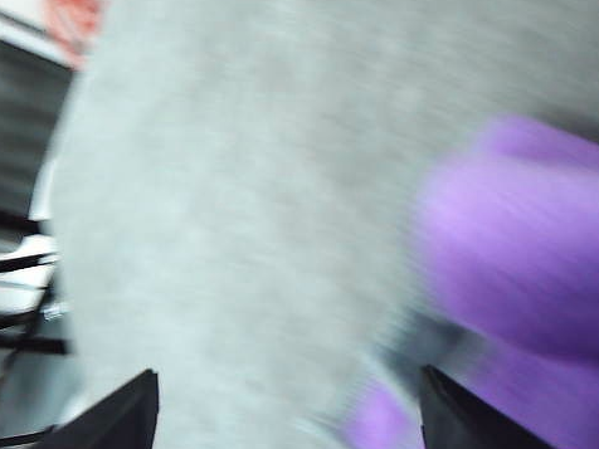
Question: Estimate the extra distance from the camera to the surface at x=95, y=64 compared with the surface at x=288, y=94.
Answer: The surface at x=95, y=64 is farther by 312 mm.

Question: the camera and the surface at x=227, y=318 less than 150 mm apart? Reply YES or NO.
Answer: NO

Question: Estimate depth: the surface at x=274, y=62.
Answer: About 301 mm.

